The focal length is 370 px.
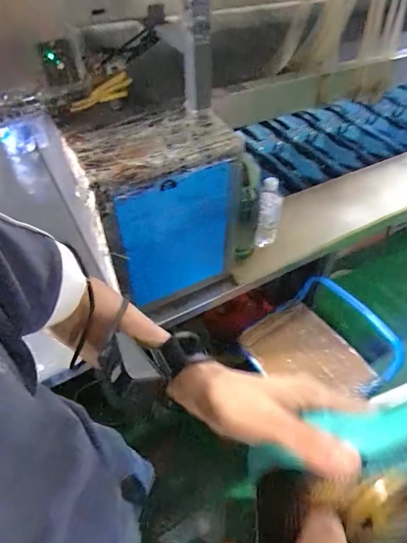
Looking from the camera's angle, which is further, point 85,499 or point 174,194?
point 174,194

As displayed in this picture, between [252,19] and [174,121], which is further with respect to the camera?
[252,19]

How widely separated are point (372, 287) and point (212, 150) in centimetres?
148.0

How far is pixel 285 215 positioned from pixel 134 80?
0.648 metres

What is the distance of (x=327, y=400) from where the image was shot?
26.7 cm

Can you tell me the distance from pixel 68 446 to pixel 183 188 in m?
0.507

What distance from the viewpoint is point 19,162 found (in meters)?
1.416

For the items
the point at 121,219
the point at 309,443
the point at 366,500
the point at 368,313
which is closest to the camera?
the point at 366,500

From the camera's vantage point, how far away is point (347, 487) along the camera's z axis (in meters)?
0.221

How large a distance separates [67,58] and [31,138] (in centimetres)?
73.9

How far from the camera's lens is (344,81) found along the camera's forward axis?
37.65 inches

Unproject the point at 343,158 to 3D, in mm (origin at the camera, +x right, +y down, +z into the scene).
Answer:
(593, -479, 1511)

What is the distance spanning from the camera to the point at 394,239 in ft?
6.062

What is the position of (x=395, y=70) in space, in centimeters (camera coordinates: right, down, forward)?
(55.9, -58.2, 102.4)

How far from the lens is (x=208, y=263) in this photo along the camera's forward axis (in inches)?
36.88

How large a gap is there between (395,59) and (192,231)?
30.27 inches

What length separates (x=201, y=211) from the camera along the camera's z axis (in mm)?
818

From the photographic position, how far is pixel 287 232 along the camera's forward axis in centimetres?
129.0

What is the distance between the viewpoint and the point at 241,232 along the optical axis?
0.961 meters

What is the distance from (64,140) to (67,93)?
120 millimetres

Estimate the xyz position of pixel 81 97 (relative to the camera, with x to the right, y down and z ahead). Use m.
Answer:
(-0.239, -0.345, 0.738)

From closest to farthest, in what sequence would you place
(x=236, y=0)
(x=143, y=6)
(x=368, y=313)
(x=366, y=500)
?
(x=366, y=500), (x=143, y=6), (x=236, y=0), (x=368, y=313)
